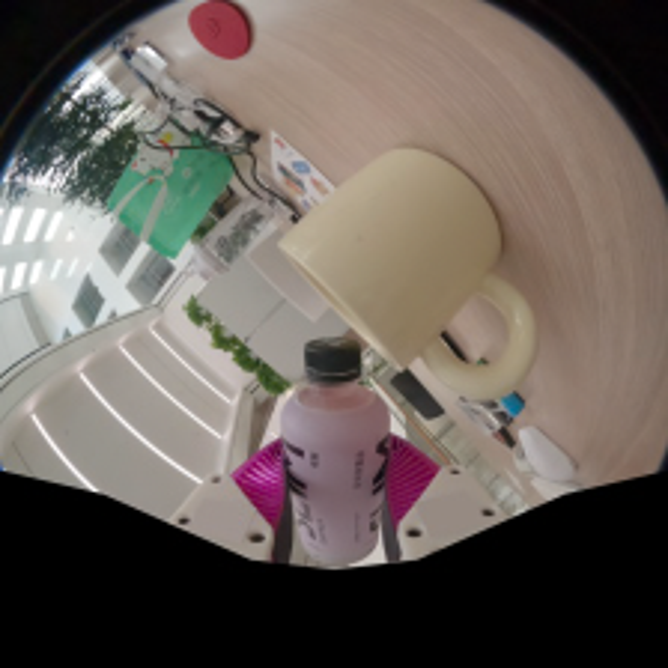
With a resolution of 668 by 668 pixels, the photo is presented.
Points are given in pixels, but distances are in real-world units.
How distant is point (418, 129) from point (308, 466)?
16.7cm

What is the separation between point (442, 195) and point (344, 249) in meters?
0.050

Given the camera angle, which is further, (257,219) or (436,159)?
(257,219)

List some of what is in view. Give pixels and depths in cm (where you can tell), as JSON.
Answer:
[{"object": "black cap", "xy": [335, 362], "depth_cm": 10.6}, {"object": "white worktop", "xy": [448, 76]}, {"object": "large cream mug", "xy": [404, 246], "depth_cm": 9.5}, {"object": "small plastic bottle", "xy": [335, 463], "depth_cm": 9.8}, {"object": "handle", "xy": [487, 323], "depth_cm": 20.4}]

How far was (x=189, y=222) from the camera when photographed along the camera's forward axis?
46.3 cm

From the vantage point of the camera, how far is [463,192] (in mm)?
94

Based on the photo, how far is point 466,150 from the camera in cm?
8.5

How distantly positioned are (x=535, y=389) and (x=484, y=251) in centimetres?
19.1

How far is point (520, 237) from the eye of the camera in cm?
10.1

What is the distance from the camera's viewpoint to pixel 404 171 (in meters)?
0.098

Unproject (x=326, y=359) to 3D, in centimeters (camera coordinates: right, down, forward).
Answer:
(-0.4, 1.1, 10.5)

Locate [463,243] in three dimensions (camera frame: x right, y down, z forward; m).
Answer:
(0.055, -0.038, 0.097)

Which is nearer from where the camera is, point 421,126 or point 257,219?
point 421,126

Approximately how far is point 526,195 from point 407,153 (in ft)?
0.200

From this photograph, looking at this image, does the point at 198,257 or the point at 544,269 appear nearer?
the point at 544,269

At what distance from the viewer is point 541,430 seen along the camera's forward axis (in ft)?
0.801

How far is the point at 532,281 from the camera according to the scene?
0.383 ft

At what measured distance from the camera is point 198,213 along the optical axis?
465 millimetres
